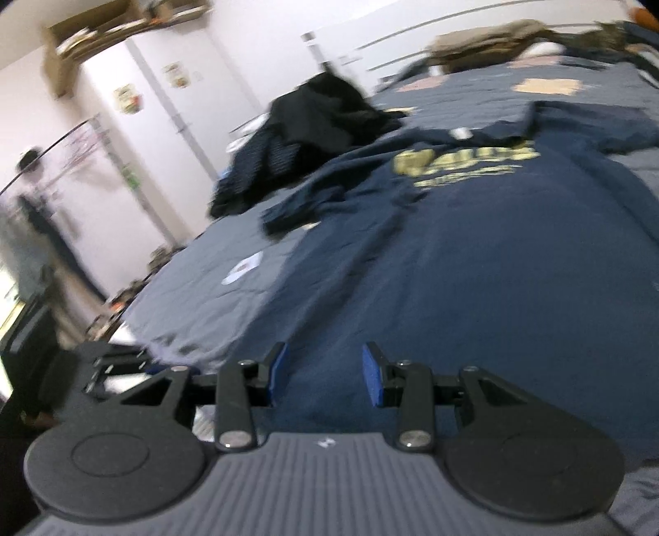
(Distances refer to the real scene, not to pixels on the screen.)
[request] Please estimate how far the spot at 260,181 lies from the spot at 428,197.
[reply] A straight line from the spot at 260,181 to the spot at 428,197 would be 48.8 centimetres long.
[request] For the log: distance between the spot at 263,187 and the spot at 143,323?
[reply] The spot at 263,187 and the spot at 143,323 are 44.2 centimetres apart.
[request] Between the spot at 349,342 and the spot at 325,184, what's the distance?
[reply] The real-world distance between the spot at 349,342 and the spot at 325,184 is approximately 32.2 centimetres.
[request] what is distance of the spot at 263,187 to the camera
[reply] The distance between the lens and the spot at 263,187 is 75.6 centimetres.
